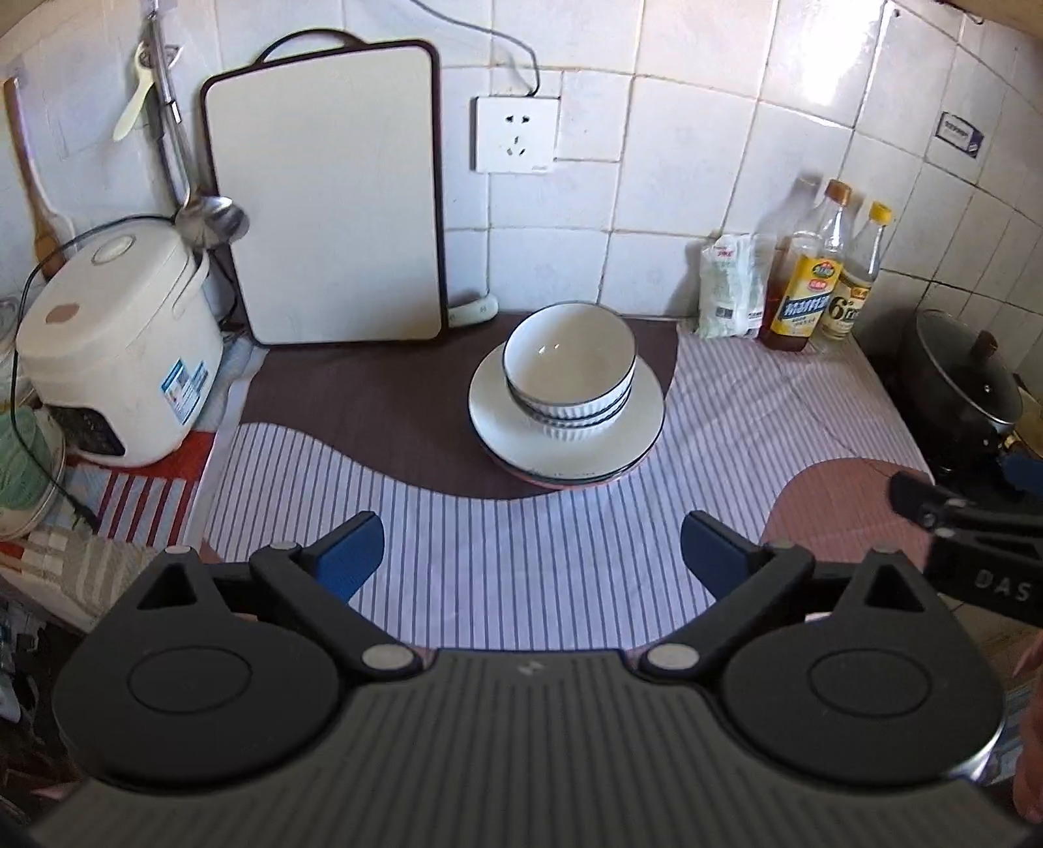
Input: What's the depth of the white cutting board at (324, 148) in this frame?
Output: About 0.437 m.
Input: Let's figure out how wide the white bowl at (570, 357) is.
Output: About 0.117 m.
Input: Give an estimate of the distance between the white rice cooker at (117, 342) and the white cutting board at (324, 148).
Output: About 0.292 m.
